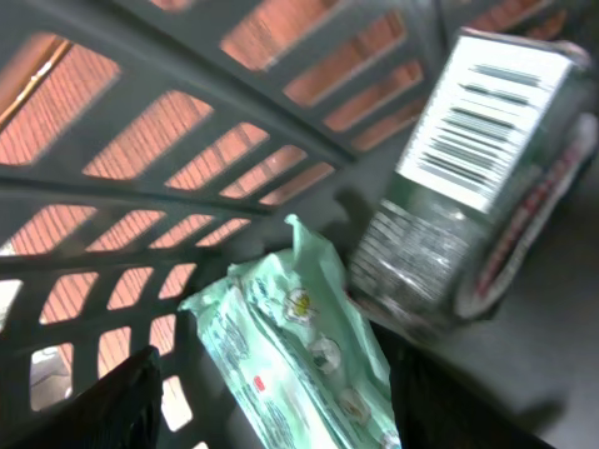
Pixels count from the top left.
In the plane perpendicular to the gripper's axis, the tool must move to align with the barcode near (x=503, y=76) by forty-six millimetres to the right and sixty-four millimetres up.
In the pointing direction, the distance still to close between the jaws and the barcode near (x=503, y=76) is thirteen millimetres.
